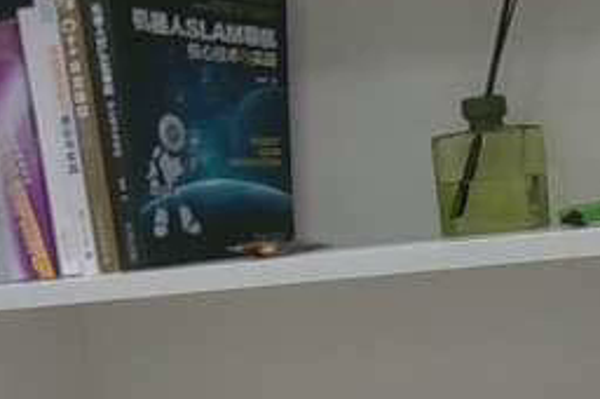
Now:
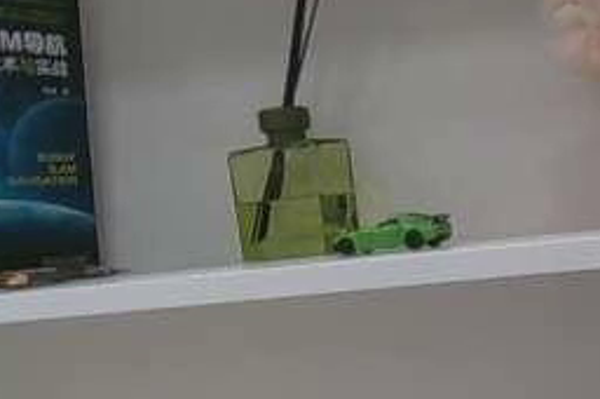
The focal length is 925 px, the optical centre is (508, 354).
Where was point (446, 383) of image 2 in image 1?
out of view
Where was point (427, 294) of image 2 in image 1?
out of view
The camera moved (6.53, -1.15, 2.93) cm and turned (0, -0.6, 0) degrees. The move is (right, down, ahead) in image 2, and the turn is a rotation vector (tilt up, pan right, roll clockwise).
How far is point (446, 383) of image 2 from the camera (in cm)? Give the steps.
Same point in image 1: out of view, so can't triangulate
Depth ≈ 31.5 cm
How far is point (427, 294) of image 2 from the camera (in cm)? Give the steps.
Same point in image 1: out of view, so can't triangulate
Depth ≈ 30.9 cm
